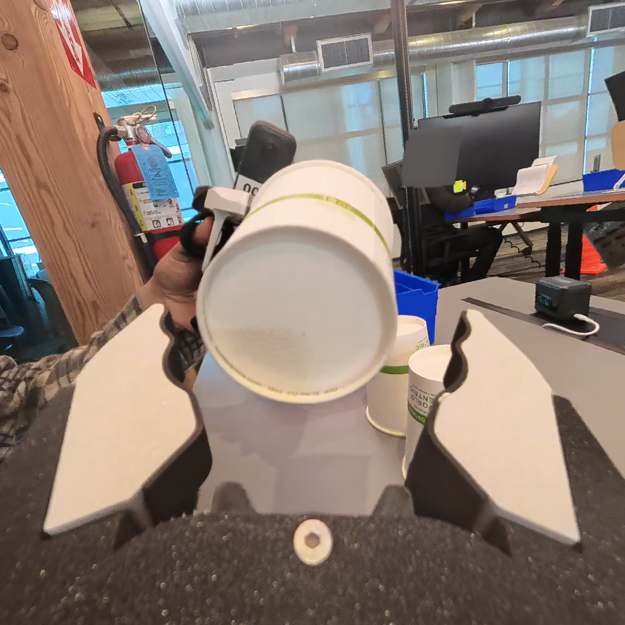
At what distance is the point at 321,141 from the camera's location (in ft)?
16.421

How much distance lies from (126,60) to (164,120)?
2.272ft

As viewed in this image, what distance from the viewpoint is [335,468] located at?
0.996ft

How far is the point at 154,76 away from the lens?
3.907 meters

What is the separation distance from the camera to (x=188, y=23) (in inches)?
111.18

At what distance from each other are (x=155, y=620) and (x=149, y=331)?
0.255 ft

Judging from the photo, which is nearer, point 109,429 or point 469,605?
point 469,605

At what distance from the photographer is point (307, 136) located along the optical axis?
16.274 feet

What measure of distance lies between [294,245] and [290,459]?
0.287m

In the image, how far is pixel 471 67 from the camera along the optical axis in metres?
4.786

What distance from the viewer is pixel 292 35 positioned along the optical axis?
13.007 ft

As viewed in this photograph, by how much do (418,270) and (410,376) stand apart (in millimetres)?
1246

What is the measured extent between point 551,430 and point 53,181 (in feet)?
2.792

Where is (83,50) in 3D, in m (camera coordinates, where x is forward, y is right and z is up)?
(0.713, -0.496, 0.564)

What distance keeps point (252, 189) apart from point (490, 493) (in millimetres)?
313

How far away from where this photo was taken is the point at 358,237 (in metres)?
0.104

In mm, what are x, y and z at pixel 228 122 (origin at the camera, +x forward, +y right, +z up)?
(4640, -1199, 2686)

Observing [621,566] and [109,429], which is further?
[109,429]

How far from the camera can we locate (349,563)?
4.5 cm

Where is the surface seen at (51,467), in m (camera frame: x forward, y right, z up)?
(0.062, -0.051, -0.031)
